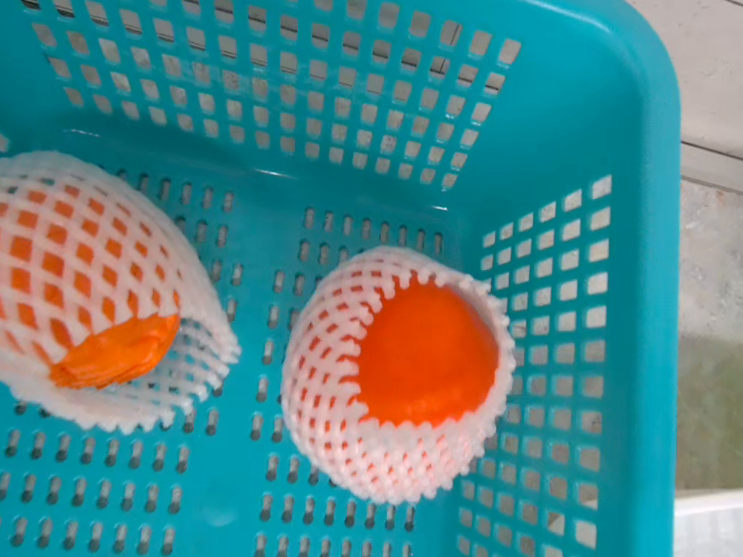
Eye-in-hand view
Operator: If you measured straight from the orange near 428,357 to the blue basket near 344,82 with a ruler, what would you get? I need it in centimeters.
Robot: The segment joining the orange near 428,357 and the blue basket near 344,82 has a length of 10.3 cm.
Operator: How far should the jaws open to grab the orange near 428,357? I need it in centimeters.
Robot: Measured across, the orange near 428,357 comes to 4.3 cm.
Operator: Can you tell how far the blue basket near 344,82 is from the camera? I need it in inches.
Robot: Relative to the camera, the blue basket near 344,82 sits at a depth of 7.2 in.
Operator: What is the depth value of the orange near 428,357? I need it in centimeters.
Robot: The orange near 428,357 appears at a camera distance of 15.1 cm.
